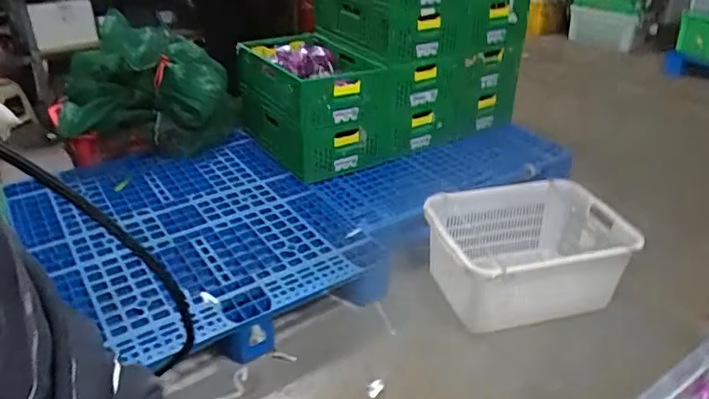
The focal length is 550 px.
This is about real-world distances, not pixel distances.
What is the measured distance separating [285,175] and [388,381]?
2.759 feet

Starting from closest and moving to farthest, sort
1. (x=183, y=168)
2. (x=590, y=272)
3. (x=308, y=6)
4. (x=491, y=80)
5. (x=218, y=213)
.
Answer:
(x=590, y=272)
(x=218, y=213)
(x=183, y=168)
(x=491, y=80)
(x=308, y=6)

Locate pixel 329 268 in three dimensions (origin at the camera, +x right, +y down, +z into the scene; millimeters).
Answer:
(-73, 206, 1658)

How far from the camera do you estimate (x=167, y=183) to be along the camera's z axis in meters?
1.994

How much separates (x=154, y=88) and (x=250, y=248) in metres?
0.719

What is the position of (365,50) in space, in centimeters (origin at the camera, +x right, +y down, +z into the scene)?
(3.9, -54.8, 202.0)

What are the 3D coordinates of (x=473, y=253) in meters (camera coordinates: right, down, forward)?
(0.414, 0.186, 1.930)

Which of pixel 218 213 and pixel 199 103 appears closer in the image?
pixel 218 213

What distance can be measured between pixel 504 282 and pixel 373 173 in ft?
2.046

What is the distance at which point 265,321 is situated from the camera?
4.975ft

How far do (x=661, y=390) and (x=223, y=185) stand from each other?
1.667 m

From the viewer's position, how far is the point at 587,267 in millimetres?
1623

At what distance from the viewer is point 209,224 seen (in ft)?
5.974

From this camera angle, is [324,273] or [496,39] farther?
[496,39]

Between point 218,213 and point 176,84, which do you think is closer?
point 218,213

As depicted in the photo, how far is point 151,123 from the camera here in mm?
2026

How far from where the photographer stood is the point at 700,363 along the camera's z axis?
0.581 m

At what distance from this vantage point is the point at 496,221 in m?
1.882

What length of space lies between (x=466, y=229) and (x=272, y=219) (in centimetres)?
64.3

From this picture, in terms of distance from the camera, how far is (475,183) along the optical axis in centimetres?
218.7

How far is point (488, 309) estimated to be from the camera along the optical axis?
176.4 centimetres

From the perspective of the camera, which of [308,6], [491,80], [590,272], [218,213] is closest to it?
[590,272]

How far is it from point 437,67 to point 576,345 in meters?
1.079
